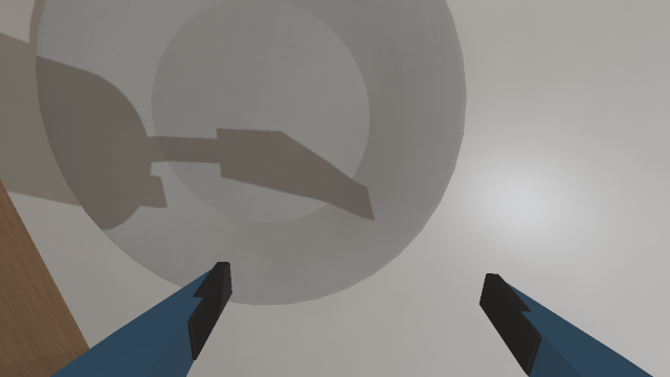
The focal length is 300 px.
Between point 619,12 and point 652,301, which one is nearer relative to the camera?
point 619,12

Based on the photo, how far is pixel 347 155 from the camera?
0.164 metres

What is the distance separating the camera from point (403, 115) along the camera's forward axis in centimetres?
15.2

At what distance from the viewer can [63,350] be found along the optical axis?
108.7cm

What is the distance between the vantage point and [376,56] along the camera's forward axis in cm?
14.8

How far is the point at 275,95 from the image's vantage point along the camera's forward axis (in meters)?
0.157

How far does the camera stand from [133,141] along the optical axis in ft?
0.525

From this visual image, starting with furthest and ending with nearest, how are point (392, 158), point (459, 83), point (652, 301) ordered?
point (652, 301)
point (392, 158)
point (459, 83)

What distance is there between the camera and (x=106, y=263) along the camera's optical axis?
0.188 m

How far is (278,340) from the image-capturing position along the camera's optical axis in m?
0.202

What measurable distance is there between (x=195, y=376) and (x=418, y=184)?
20.5cm

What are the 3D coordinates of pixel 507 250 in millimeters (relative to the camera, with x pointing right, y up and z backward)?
(106, -38, -182)

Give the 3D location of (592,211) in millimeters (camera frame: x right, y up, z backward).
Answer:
(152, -13, -175)

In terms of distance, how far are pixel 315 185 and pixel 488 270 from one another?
0.121 metres

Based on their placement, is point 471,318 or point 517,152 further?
point 471,318

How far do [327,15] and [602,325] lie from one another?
0.842 feet

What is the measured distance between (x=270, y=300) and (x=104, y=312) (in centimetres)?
12.2
